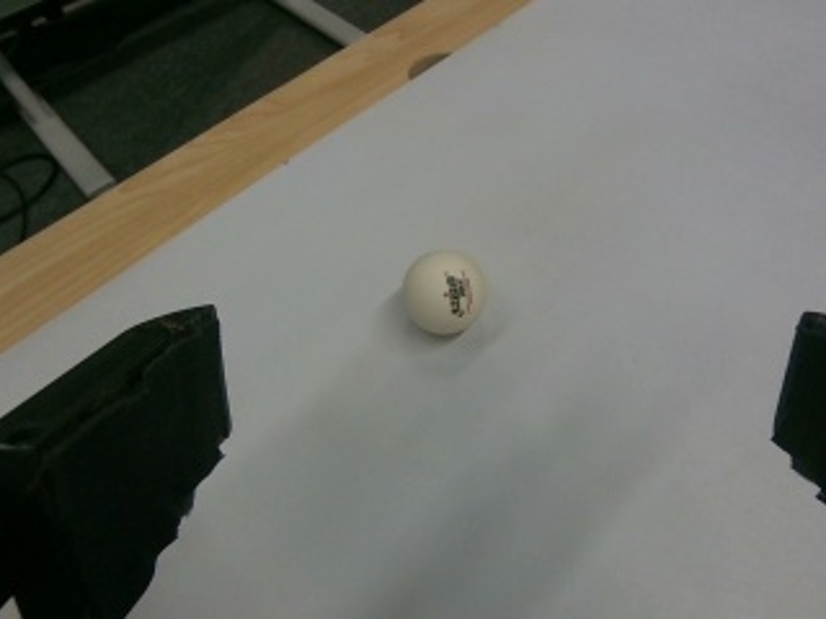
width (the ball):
3.7 centimeters.
